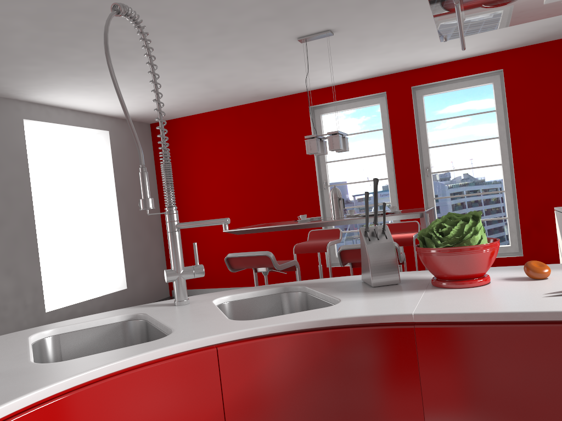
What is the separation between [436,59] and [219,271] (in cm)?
395

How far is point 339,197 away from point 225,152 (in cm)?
303

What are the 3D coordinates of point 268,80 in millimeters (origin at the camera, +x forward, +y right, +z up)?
(5570, -141, 1485)

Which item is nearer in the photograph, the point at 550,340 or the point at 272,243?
the point at 550,340

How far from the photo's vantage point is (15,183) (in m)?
5.07

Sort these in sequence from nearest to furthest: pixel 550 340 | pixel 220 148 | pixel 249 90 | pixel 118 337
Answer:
pixel 550 340 → pixel 118 337 → pixel 249 90 → pixel 220 148

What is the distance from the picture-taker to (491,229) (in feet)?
18.6

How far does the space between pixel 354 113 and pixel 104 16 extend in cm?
357

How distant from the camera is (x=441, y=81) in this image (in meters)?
5.69

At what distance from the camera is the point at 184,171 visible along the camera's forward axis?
7.08 m

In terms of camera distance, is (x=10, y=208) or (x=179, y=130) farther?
(x=179, y=130)

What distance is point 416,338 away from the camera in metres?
1.11

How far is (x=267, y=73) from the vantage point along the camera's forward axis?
207 inches

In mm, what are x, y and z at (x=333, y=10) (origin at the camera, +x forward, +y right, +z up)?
(3725, 401, 1531)

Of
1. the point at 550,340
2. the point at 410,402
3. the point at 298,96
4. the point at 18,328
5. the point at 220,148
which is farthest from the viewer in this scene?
the point at 220,148

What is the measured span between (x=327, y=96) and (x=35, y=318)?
4.25m

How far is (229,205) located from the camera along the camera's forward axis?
6.82 m

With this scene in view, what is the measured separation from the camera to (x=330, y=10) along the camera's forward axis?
3.72 m

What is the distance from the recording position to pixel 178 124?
707cm

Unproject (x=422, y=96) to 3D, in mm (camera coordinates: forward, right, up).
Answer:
(5864, 1703, 1372)

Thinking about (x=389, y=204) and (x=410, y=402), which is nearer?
(x=410, y=402)

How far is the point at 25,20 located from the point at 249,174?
371 cm

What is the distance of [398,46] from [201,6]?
2.24 metres
